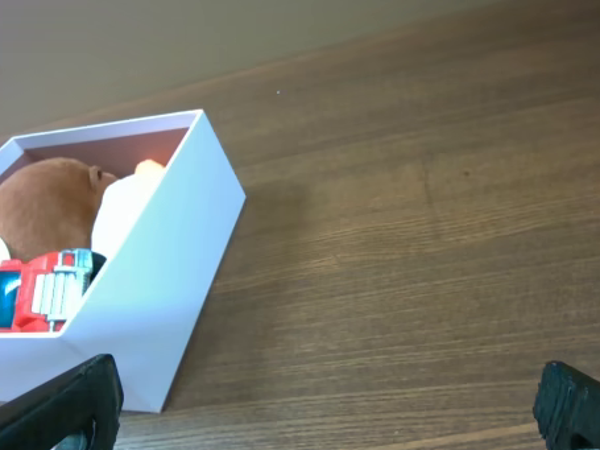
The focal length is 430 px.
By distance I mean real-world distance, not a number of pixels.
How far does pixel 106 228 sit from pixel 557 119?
14.39 inches

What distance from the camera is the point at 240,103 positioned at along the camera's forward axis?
20.58 inches

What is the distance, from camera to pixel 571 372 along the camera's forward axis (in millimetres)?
83

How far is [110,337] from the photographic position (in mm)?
226

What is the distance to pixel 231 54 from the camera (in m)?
0.588

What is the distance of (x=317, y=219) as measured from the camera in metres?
0.340

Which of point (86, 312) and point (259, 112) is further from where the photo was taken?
point (259, 112)

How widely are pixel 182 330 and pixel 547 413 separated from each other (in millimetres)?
236

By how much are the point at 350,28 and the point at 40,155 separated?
0.396m

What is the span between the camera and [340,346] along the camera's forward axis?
0.257 meters

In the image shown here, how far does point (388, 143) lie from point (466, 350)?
21.1 cm

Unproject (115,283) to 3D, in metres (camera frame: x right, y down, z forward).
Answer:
(-0.094, 0.030, 0.228)

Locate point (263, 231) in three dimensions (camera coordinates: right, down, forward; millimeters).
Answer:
(-29, 5, 348)

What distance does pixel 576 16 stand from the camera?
45.5 cm

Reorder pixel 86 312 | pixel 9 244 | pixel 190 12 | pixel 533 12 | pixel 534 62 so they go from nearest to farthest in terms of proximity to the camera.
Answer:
pixel 86 312 → pixel 9 244 → pixel 534 62 → pixel 533 12 → pixel 190 12

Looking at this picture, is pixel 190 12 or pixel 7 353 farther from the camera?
pixel 190 12

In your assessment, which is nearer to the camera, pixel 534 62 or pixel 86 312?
pixel 86 312

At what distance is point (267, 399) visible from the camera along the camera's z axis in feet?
0.812

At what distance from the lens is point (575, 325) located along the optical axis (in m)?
0.222

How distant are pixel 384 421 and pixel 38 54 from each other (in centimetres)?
62.7

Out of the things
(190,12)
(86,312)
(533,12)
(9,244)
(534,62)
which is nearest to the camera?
(86,312)

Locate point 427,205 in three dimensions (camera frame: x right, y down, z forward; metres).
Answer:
(0.097, -0.015, 0.316)

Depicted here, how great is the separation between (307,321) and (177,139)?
0.181m
